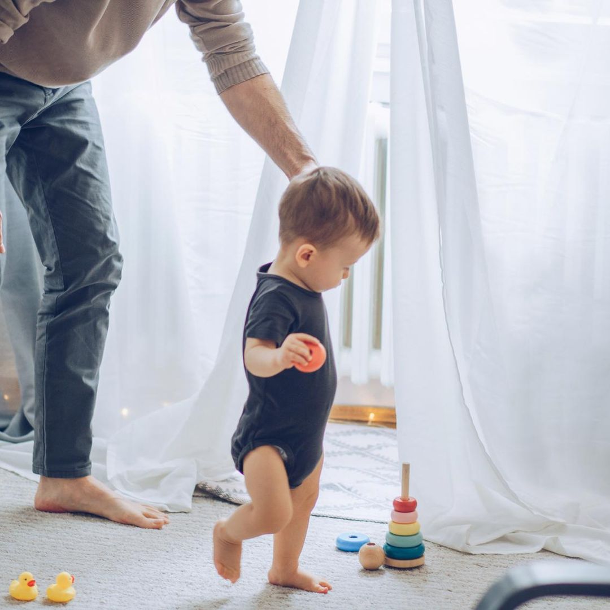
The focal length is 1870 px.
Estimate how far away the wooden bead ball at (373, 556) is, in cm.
347.5
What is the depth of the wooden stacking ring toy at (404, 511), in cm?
349.7
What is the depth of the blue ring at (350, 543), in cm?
358.2
